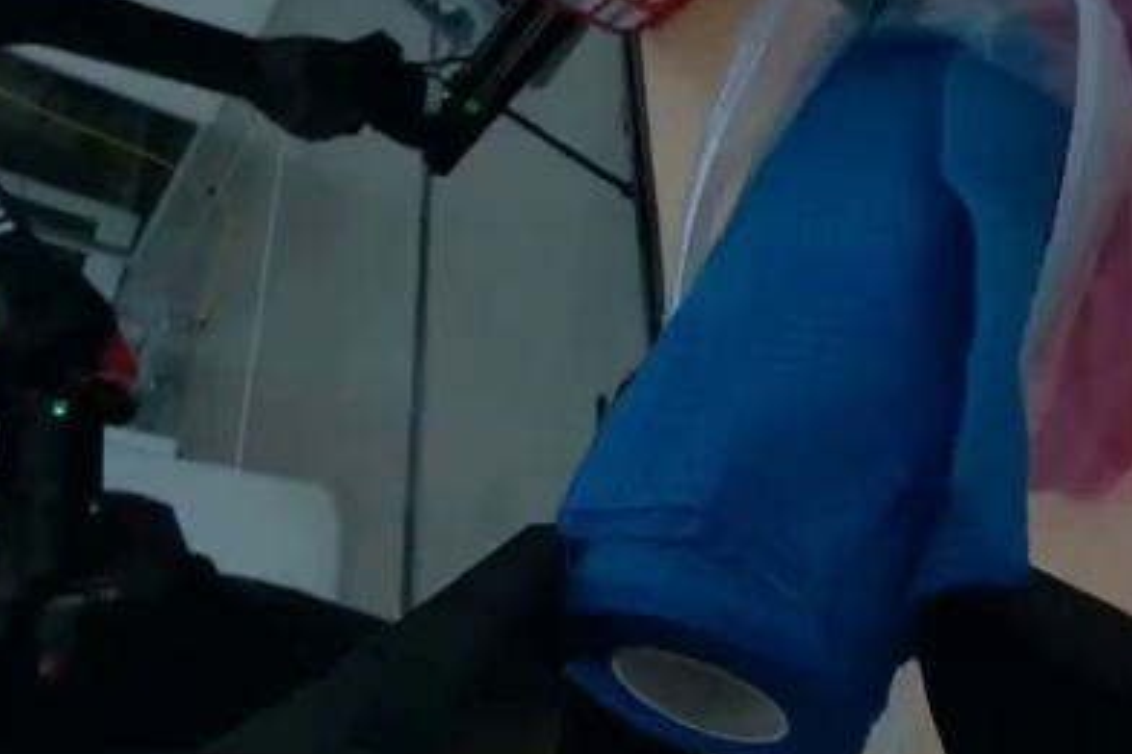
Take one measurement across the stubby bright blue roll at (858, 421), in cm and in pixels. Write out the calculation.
Actual size ≈ 8.6 cm
Endpoints: (666, 738), (1050, 106)
Size in the image = sqrt((1050 - 666)^2 + (738 - 106)^2) = 740 px
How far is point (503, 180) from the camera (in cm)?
254.7
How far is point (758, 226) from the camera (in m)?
0.110
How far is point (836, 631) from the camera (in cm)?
8.6
